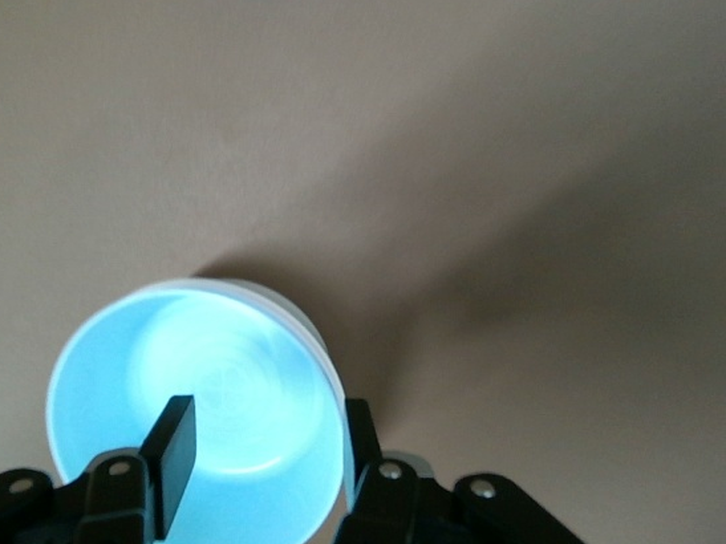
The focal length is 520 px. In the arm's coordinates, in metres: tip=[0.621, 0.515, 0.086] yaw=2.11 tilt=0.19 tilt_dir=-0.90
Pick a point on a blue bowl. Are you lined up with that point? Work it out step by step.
Blue bowl: at (226, 342)
Spot straight below the gripper: (303, 358)
Error right in the image ≈ -0.036 m
Error up in the image ≈ 0.004 m
Image right, in the arm's axes = (cos(yaw), sin(yaw)) = (cos(2.11), sin(2.11)) = (-0.513, 0.858)
Image up, in the arm's axes = (-sin(yaw), cos(yaw)) = (-0.858, -0.513)
Move = error right * image right + error up * image up = -0.036 * (-0.513, 0.858) + 0.004 * (-0.858, -0.513) = (0.015, -0.033) m
Goal = tip + move = (0.621, 0.515) + (0.015, -0.033) = (0.636, 0.482) m
Distance to move = sqrt(0.015^2 + (-0.033)^2) = 0.036 m
Lined up (within 0.02 m)? 0.036 >= 0.02, so no
